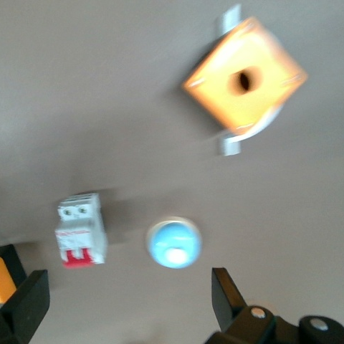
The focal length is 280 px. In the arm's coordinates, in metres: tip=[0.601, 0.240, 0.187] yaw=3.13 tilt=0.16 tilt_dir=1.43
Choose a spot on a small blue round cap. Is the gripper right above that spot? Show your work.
Small blue round cap: pixel (173, 242)
Going straight down, the gripper lands at: (141, 179)
Gap right in the image ≈ 0.039 m
Gap up in the image ≈ -0.069 m
Image right, in the arm's axes = (cos(yaw), sin(yaw)) = (cos(3.13), sin(3.13)) = (-1.000, 0.012)
Image up, in the arm's axes = (-sin(yaw), cos(yaw)) = (-0.012, -1.000)
Move = gap right × image right + gap up × image up = 0.039 × (-1.000, 0.012) + (-0.069) × (-0.012, -1.000) = (-0.038, 0.069) m
New position = tip + move = (0.601, 0.240) + (-0.038, 0.069) = (0.563, 0.309) m
Distance to move = √((-0.038)² + 0.069²) = 0.079 m
Lined up (within 0.02 m)? 0.079 ≥ 0.02, so no
